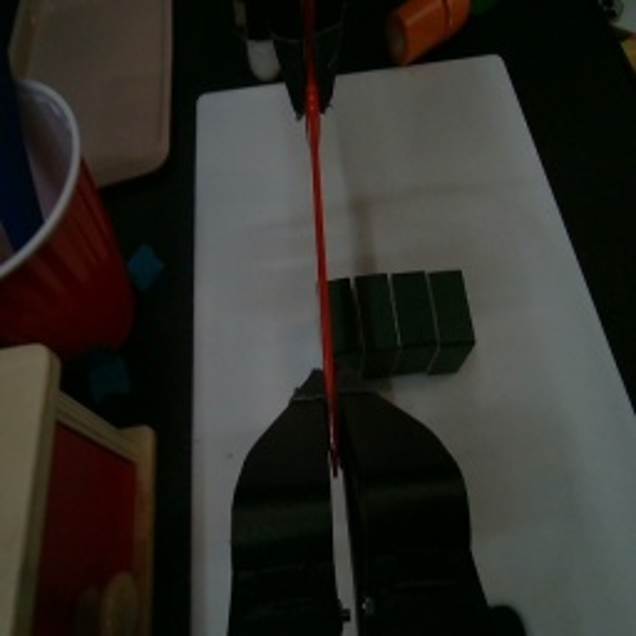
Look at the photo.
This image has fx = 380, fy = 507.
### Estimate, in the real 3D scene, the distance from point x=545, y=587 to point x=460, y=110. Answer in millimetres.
Around 253 millimetres.

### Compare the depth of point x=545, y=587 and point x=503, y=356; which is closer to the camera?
Point x=545, y=587.

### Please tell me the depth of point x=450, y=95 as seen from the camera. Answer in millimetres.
Around 310 millimetres.

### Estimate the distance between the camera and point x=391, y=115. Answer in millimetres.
Around 307 millimetres.

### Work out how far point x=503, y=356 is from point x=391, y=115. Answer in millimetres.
Around 168 millimetres.

